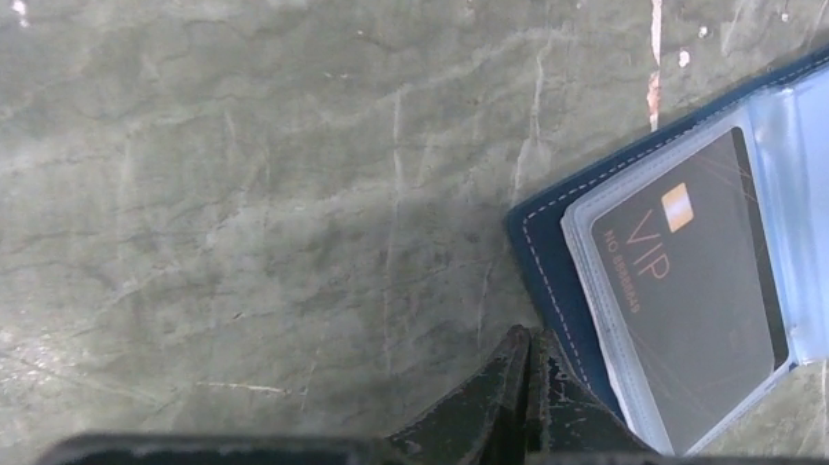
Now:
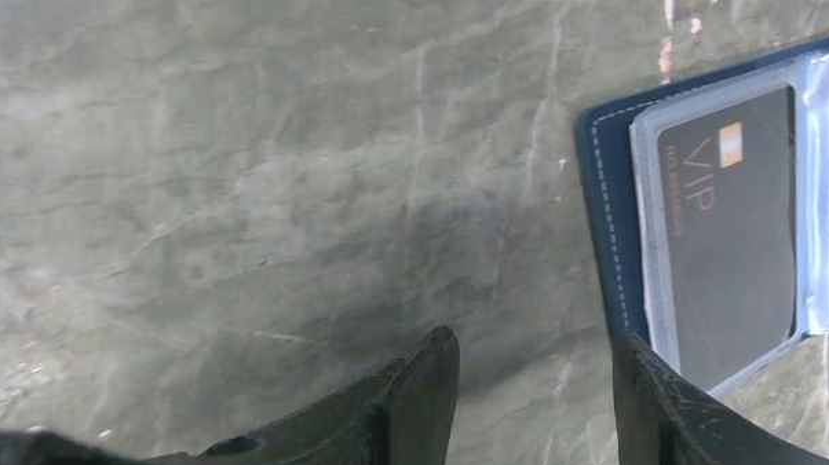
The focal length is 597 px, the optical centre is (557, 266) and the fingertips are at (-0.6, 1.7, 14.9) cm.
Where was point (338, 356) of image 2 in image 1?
[317, 405]
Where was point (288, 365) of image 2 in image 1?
[266, 416]
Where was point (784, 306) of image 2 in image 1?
[766, 341]
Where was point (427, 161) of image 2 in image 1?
[406, 206]
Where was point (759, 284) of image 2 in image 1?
[736, 327]
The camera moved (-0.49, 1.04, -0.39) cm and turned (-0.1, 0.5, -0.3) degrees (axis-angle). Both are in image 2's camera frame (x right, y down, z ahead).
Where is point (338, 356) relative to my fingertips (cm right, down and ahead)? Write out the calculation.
In image 1: (317, 405)
Lens distortion: small
Corrected for the turn = (317, 405) rotated by (0.1, -0.5, 0.3) degrees = (310, 403)
Disparity in y = 403 - 356 = 47 px
Pixels from centre = 403 - 266 = 137 px
Depth = (focal length * move down - pixels from centre * move ahead) / disparity = (597 * 1.04 - 137 * (-0.39)) / 47 = (620.88 - (-53.43)) / 47 = 674.31 / 47 = 14.3 cm
Right of the camera = (x - centre x) * depth / focal length = (338 - 557) * 14.3 / 597 = -5.2 cm
Down from the camera = (y - centre y) * depth / focal length = (356 - 266) * 14.3 / 597 = 2.2 cm
From the fingertips = (right, down, depth) - fingertips = (-5.2, 2.2, 14.3) - (-0.6, 1.7, 14.9) = (-4.6, 0.5, -0.6) cm
Between the fingers? maybe
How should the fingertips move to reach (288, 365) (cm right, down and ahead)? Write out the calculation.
In image 1: (266, 416)
Lens distortion: small
Corrected for the turn = (266, 416) rotated by (0.1, -0.5, 0.3) degrees = (259, 414)
Disparity in y = 414 - 365 = 49 px
Pixels from centre = 414 - 266 = 148 px
Depth = (focal length * move down - pixels from centre * move ahead) / disparity = (597 * 1.04 - 148 * (-0.39)) / 49 = (620.88 - (-57.72)) / 49 = 678.6 / 49 = 13.8 cm
Right of the camera = (x - centre x) * depth / focal length = (288 - 557) * 13.8 / 597 = -6.2 cm
Down from the camera = (y - centre y) * depth / focal length = (365 - 266) * 13.8 / 597 = 2.3 cm
From the fingertips = (right, down, depth) - fingertips = (-6.2, 2.3, 13.8) - (-0.6, 1.7, 14.9) = (-5.6, 0.6, -1.1) cm
Between the fingers? no
